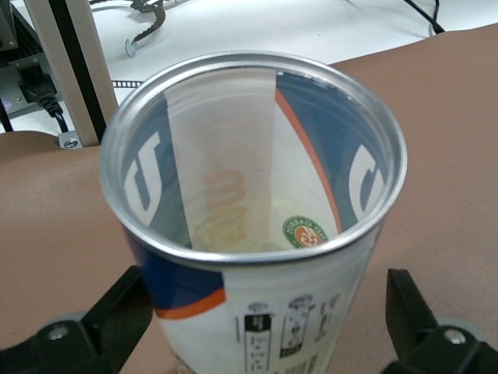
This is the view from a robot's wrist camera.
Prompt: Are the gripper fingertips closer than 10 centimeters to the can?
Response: Yes.

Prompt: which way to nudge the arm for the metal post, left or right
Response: Left.

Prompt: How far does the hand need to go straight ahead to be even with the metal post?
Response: 12.5 centimeters.

